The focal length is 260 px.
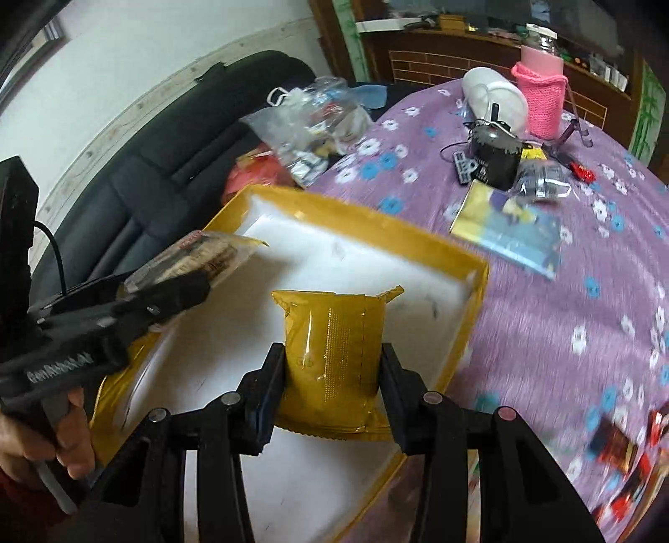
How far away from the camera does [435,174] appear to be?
24.7 centimetres

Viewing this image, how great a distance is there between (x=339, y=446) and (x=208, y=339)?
0.462ft

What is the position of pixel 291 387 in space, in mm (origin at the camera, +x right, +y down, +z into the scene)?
(-18, 46, 106)

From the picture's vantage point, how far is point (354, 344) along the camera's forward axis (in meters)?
0.108

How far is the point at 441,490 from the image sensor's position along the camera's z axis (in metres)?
0.041

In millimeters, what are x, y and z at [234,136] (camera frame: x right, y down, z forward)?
(-374, -569, 835)

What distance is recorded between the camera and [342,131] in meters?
0.785

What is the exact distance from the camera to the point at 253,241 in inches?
6.14

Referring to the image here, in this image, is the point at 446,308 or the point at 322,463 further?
the point at 446,308

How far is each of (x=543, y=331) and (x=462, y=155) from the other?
0.182m

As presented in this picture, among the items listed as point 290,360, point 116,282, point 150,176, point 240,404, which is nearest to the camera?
point 240,404

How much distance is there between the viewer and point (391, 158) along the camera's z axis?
0.253 m

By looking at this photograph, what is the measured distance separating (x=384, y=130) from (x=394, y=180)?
0.068m

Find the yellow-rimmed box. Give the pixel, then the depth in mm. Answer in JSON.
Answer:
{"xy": [468, 326], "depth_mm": 135}

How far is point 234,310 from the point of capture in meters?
0.213

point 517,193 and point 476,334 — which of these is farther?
point 517,193

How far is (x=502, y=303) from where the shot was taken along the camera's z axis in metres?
0.165

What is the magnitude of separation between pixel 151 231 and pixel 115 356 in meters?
0.891
